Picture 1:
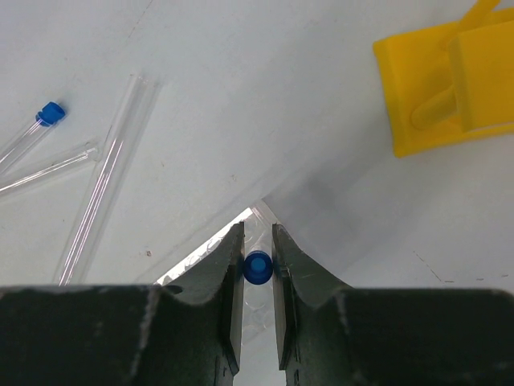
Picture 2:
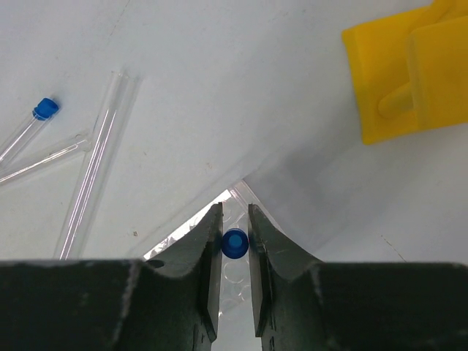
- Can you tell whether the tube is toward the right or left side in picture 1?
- Left
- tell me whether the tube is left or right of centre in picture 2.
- Left
